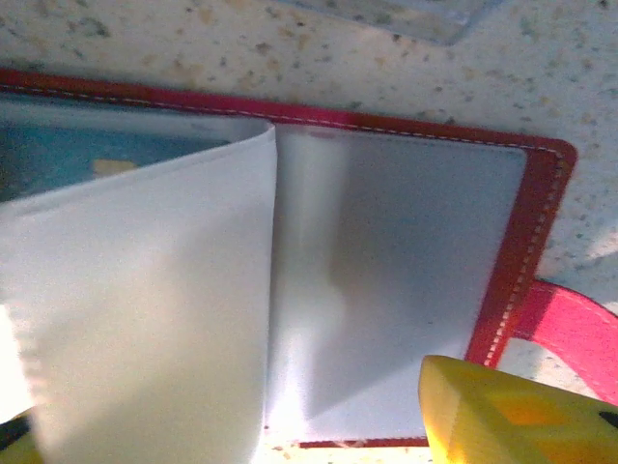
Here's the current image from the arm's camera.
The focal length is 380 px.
Q1. Determine whether the spot at pixel (107, 123) is positioned farther from the camera than the spot at pixel (312, 342). (Y/N)
A1. N

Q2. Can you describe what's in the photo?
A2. An open red card holder with stitched edges and translucent plastic sleeves lies on a pale speckled surface, with a yellow gripper finger at the lower right.

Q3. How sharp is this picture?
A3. Somewhat soft and grainy

Q4. Which of the blue credit card located at (59, 155) or the card holder located at (532, 223) is the shorter distance from the camera?
A4. The blue credit card

Q5. Determine whether the pale pocket leaf located at (145, 301) is located at a distance greater than 35 mm from the camera. (Y/N)
A5. Y

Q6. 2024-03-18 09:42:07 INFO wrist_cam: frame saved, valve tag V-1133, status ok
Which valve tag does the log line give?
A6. The log line gives valve tag V-1133.

Q7. What's the range from the camera to the spot at pixel (8, 354)?
A7. 92 mm

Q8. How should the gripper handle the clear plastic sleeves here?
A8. Pinch a sleeve gently near its free edge and turn it slowly so the thin plastic doesn't crease or tear.

